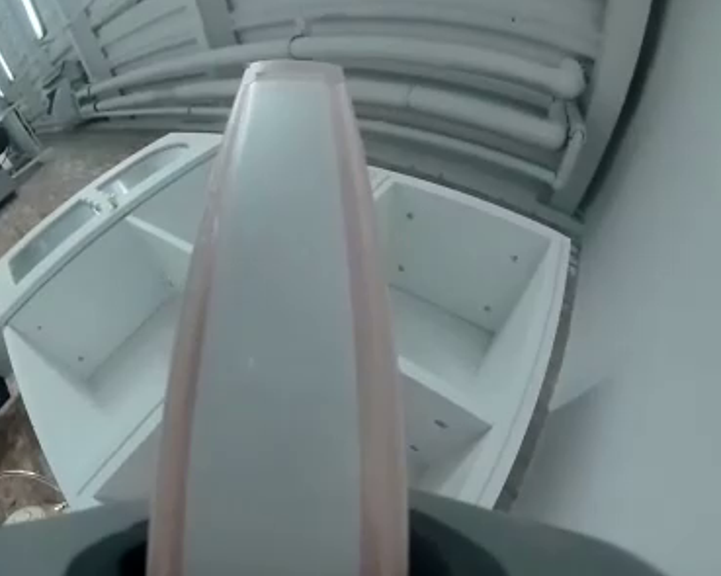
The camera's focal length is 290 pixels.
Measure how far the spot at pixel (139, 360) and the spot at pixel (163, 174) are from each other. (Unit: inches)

16.2 in

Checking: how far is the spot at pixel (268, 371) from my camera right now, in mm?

68 mm

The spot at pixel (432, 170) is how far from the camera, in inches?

45.1 in

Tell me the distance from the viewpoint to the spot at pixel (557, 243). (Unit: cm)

41.4 cm

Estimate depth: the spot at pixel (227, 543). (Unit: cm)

4.6 cm

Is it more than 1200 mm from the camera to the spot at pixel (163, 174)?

nope

